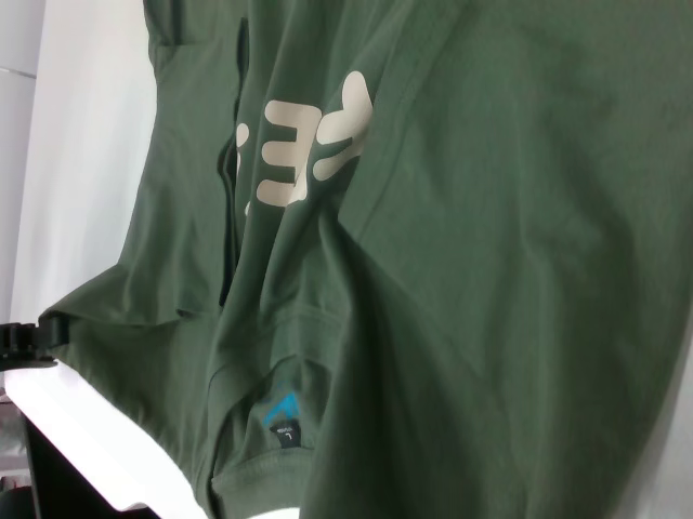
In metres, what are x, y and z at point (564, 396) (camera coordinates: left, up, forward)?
(-0.069, -0.044, 0.216)

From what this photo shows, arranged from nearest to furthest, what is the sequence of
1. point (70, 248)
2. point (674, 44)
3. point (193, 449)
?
point (674, 44)
point (193, 449)
point (70, 248)

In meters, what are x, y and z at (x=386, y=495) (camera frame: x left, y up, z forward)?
(-0.013, -0.094, 0.264)

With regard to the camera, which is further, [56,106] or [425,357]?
[56,106]

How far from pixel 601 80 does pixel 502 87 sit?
39 mm

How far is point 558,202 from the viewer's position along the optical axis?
0.220 m

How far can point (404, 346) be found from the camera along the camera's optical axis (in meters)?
0.275

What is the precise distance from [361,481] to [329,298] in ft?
0.286

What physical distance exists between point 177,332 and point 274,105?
171mm

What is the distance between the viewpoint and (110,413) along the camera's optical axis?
1.725 feet

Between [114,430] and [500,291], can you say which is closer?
[500,291]

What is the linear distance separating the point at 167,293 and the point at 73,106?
1.194 feet

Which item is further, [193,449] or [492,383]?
[193,449]

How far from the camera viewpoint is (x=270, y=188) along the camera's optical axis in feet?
1.125

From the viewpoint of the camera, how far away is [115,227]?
56.2cm

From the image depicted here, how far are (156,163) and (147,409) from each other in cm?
17.2

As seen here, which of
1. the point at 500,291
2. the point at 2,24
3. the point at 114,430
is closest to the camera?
the point at 500,291

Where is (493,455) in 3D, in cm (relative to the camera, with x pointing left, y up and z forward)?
(-5.1, -7.1, 24.0)

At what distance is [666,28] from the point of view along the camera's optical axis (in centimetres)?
19.3

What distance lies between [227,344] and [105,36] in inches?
16.27

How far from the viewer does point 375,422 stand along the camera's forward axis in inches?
10.75

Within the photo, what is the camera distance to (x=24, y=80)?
868 millimetres

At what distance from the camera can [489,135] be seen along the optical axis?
0.800 ft
